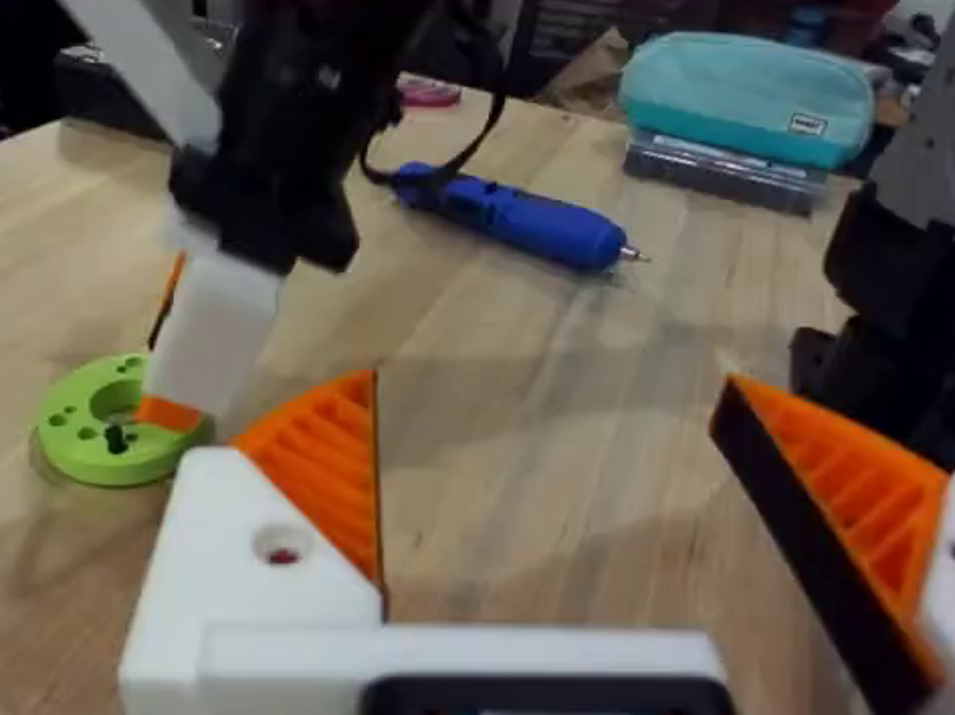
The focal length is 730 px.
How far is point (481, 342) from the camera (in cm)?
50.3
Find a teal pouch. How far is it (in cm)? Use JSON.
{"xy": [762, 97], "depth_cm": 74.1}
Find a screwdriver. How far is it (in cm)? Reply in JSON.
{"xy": [552, 229], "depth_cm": 57.8}
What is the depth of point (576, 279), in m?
0.58
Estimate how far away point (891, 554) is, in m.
0.12
